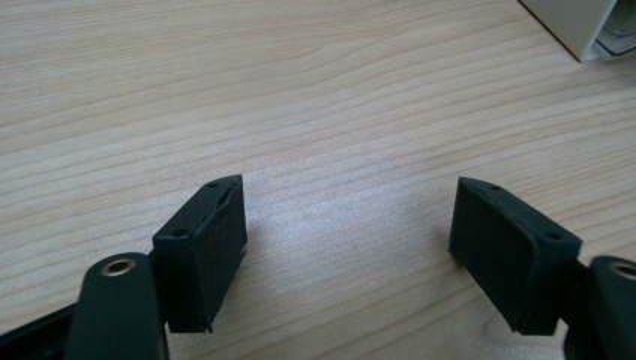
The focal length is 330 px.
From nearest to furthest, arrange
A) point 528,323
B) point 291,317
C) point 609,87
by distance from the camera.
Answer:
point 528,323 < point 291,317 < point 609,87

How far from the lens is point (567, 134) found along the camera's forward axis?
0.424 ft

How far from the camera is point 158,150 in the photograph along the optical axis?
0.404 feet

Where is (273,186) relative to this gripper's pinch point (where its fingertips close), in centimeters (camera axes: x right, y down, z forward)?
(-2.5, -0.5, 0.3)

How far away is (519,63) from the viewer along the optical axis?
0.489 ft

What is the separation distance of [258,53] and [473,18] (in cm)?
11.0

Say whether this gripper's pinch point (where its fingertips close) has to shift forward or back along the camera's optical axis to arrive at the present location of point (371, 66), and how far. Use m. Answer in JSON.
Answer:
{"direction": "forward", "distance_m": 0.033}

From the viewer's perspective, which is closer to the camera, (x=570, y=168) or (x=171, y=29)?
(x=570, y=168)

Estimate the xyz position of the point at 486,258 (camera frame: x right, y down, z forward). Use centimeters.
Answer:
(3.9, 1.8, 7.5)

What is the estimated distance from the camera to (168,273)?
67mm

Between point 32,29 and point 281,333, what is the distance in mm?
184

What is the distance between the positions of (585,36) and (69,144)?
8.68 inches

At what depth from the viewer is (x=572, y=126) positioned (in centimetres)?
13.1

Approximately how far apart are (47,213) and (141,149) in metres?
0.04

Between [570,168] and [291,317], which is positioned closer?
[291,317]

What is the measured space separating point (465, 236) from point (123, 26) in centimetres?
17.7

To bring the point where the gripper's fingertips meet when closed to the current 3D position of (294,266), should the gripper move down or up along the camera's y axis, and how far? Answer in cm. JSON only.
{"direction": "down", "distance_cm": 2.0}

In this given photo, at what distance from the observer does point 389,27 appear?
16.0 centimetres

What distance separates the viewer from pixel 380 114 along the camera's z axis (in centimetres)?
13.3

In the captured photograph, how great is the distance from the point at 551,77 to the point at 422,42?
0.06 metres

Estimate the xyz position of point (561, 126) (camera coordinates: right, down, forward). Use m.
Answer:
(0.099, -0.022, 0.131)

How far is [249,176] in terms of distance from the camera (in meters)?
0.12

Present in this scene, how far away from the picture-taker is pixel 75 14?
0.16 meters

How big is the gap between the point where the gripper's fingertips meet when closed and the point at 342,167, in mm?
14

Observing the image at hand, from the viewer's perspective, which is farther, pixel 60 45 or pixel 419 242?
pixel 60 45

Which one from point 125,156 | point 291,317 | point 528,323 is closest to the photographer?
point 528,323

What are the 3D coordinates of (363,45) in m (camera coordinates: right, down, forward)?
(0.021, -0.064, 0.153)
